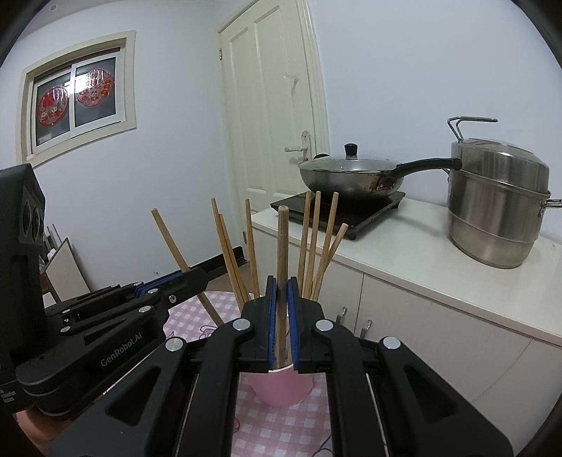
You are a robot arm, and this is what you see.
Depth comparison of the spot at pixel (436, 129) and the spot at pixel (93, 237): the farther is the spot at pixel (93, 237).
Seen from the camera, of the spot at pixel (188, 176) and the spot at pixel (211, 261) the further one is the spot at pixel (211, 261).
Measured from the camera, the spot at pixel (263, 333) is 8 cm away.
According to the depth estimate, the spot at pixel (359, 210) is 51 cm from the camera.
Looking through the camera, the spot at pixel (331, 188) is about 53 cm away.
